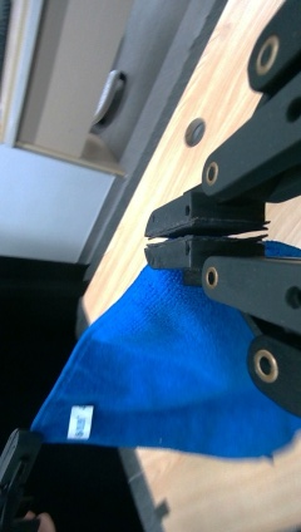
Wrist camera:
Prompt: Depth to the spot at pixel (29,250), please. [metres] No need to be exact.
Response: 1.8 m

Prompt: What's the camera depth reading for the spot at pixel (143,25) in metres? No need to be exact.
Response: 1.7 m

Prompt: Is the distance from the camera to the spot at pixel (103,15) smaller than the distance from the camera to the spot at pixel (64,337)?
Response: yes

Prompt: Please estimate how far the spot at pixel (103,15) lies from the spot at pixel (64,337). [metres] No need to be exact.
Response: 1.6 m

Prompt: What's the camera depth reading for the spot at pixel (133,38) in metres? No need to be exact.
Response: 1.8 m

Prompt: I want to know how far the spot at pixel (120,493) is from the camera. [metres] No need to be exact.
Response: 1.2 m

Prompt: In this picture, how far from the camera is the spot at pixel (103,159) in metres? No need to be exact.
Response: 1.8 m

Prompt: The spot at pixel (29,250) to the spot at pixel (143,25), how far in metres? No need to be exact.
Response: 1.6 m

